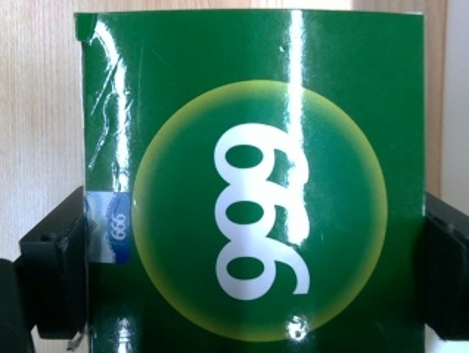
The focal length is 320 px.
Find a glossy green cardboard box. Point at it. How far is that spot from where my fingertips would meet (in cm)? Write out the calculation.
Where the fingertips would meet: pixel (244, 195), depth: about 11.2 cm
Glossy green cardboard box: pixel (252, 107), depth: about 7.0 cm
Ahead = object depth - fingertip depth = 7.0 - 11.2 = -4.2 cm
Right of the fingertips: about -0.1 cm
Down from the fingertips: about -2.2 cm
Distance = sqrt(ahead^2 + right^2 + down^2) = sqrt((-4.2)^2 + (-0.1)^2 + (-2.2)^2) = 4.7 cm
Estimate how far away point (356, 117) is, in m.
0.07
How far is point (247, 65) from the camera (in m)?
0.07
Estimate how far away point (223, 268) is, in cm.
7.1
